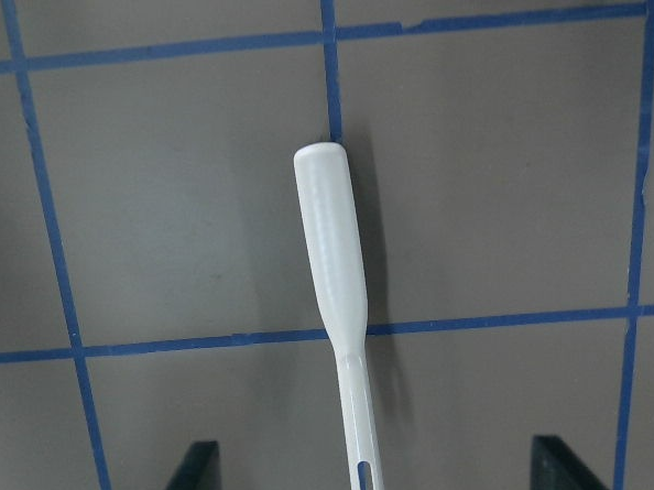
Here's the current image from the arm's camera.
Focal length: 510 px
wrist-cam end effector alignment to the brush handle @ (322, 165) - Left 1 in; up 4 in.
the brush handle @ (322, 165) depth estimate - 14 in.
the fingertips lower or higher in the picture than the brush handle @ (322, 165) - Lower.
